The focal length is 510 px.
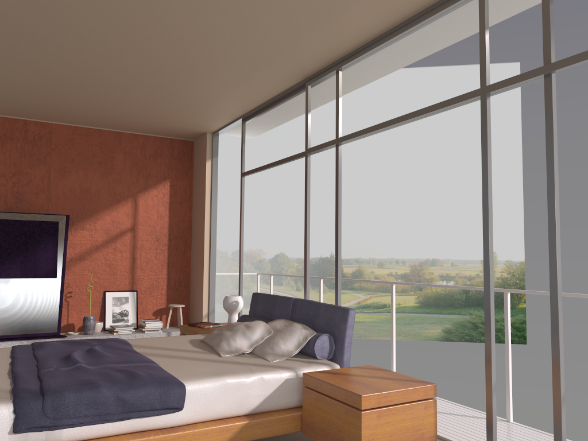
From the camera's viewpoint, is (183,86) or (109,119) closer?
(183,86)

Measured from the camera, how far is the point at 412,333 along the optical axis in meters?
23.1

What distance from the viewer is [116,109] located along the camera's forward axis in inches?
252

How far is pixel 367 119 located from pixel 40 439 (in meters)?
22.9

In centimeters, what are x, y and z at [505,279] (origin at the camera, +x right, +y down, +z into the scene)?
(940, 264, 2262)

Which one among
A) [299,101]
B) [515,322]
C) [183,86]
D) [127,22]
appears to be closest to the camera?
[127,22]

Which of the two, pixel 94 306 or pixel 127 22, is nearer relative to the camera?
pixel 127 22

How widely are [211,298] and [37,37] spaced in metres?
4.18

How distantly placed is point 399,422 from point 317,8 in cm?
290

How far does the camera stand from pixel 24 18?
13.1 ft

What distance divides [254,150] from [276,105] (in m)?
19.3

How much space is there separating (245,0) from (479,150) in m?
21.5

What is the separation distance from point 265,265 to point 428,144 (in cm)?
956

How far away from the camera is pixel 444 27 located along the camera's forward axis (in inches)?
160

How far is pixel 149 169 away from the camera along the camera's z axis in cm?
766

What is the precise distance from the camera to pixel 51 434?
265 cm

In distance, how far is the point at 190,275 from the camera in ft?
25.8

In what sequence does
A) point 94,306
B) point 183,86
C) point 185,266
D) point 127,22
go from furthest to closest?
point 185,266
point 94,306
point 183,86
point 127,22

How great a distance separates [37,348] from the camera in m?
3.92

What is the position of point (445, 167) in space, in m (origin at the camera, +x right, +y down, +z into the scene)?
(6.99, -2.44, 23.44)

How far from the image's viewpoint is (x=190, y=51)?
460 centimetres

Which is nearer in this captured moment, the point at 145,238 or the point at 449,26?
the point at 449,26

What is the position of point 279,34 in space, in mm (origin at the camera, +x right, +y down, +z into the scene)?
(-117, -1543, 4230)
